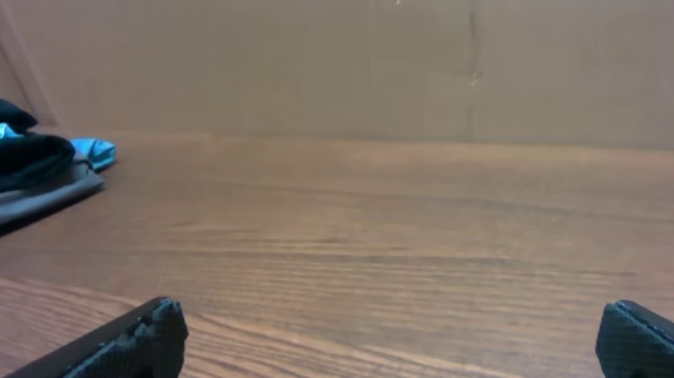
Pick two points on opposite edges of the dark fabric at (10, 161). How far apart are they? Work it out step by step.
Actual span ≈ 5.9 cm
Edge pixels: (6, 139), (17, 189)
Span in the image = sqrt((17 - 6)^2 + (189 - 139)^2) = 51 px
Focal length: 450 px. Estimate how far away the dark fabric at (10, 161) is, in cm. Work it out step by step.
Depth = focal length * actual span / span in the image = 450 * 5.9 / 51 = 52.1 cm
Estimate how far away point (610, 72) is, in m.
0.55
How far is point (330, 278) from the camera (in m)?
0.40
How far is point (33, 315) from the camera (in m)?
0.38
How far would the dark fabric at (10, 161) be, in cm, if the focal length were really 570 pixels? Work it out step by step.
Depth = focal length * actual span / span in the image = 570 * 5.9 / 51 = 65.9 cm
